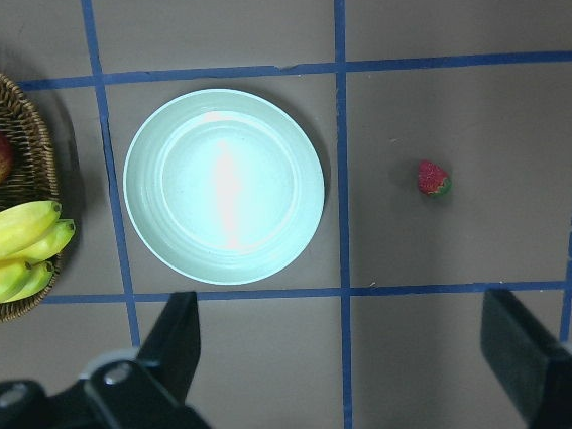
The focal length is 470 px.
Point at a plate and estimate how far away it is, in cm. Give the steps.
Location: (224, 184)
Edges: (123, 186), (323, 186)
Size in pixels = 323 - 123 = 200 px
Actual size ~ 19.6 cm
Distance from the camera = focal length * actual size / size in pixels = 470 * 19.6 / 200 = 46.1 cm
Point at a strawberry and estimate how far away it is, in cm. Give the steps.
Location: (435, 182)
Edges: (418, 173), (449, 189)
Size in pixels = sqrt((449 - 418)**2 + (189 - 173)**2) = 35 px
Actual size ~ 3.3 cm
Distance from the camera = focal length * actual size / size in pixels = 470 * 3.3 / 35 = 44.3 cm
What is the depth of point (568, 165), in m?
0.471
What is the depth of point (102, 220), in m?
0.500
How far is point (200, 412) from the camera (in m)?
0.557
